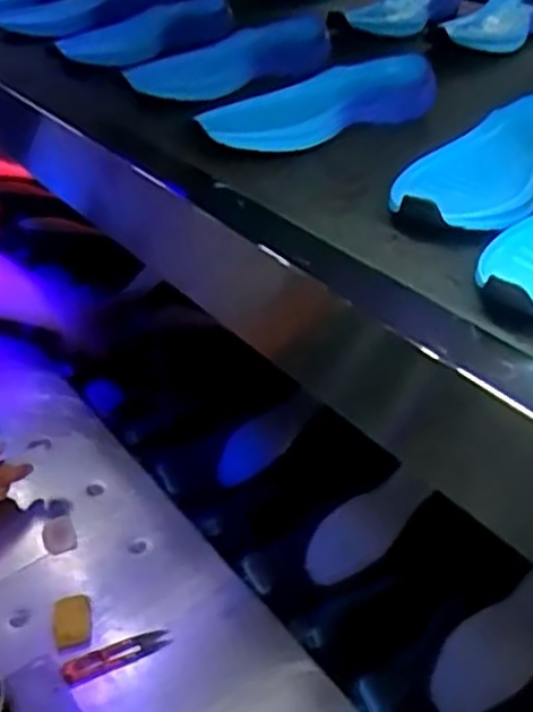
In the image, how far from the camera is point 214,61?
2.717ft

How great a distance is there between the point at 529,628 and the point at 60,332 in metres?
0.783

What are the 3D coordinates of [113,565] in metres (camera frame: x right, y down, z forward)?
(-0.166, 0.228, 0.865)

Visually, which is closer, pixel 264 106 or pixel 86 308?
pixel 264 106

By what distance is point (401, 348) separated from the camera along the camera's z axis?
52.4 cm

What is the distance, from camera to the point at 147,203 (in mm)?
726

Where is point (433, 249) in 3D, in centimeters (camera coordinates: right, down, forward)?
(11.5, -7.3, 52.4)

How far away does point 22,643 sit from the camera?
0.789 m

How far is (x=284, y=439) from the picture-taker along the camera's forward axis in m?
1.027

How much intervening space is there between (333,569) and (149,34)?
2.245 ft

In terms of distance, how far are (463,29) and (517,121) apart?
38.8 cm

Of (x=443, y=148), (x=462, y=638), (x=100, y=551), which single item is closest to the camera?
(x=443, y=148)

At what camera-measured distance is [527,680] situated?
2.455 ft

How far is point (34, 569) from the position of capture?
868mm

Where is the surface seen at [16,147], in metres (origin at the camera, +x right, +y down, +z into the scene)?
(-0.317, -0.265, 0.985)

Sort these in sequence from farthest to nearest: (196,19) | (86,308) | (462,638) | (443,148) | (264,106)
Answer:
(86,308) → (196,19) → (462,638) → (264,106) → (443,148)

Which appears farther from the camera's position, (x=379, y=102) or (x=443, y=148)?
(x=379, y=102)

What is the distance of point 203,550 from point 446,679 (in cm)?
29.4

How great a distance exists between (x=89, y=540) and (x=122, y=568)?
5.9cm

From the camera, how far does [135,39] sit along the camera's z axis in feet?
3.094

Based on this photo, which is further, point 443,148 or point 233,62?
point 233,62

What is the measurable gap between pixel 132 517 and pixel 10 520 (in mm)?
148

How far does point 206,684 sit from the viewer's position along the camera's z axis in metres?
0.750
